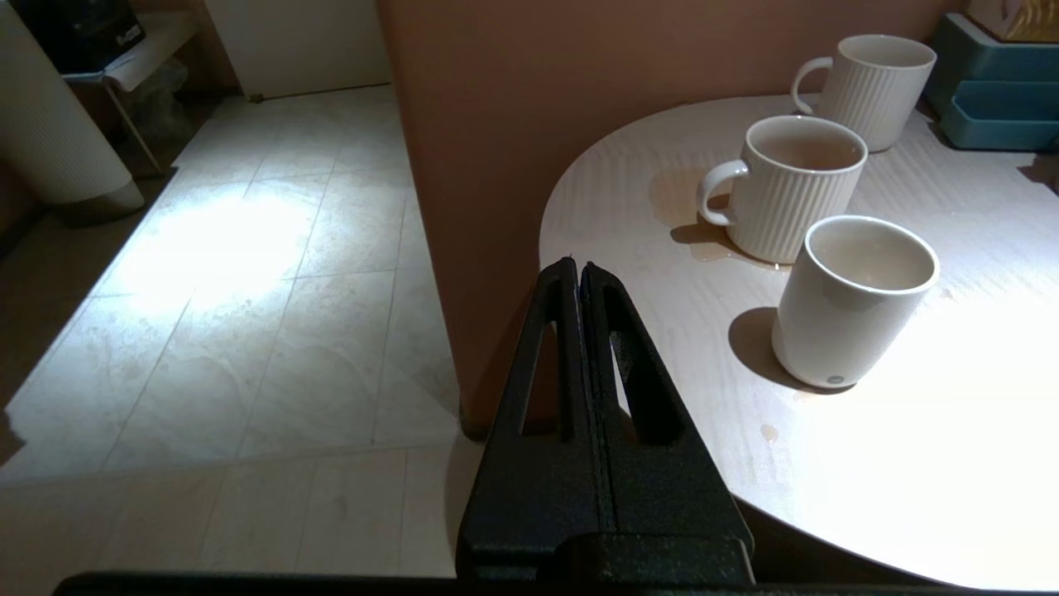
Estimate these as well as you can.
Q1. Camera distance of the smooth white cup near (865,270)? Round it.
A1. Roughly 0.38 m.

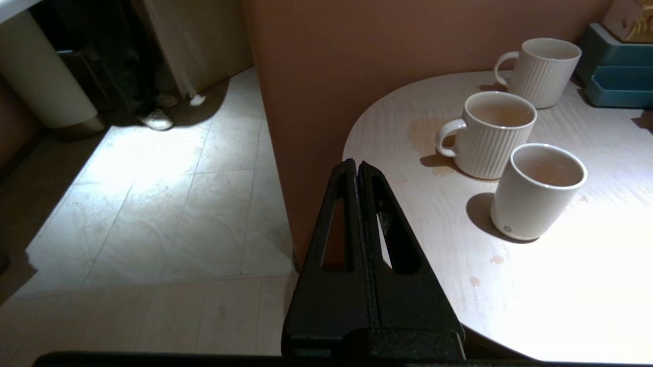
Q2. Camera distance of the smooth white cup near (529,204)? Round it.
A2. Roughly 0.38 m.

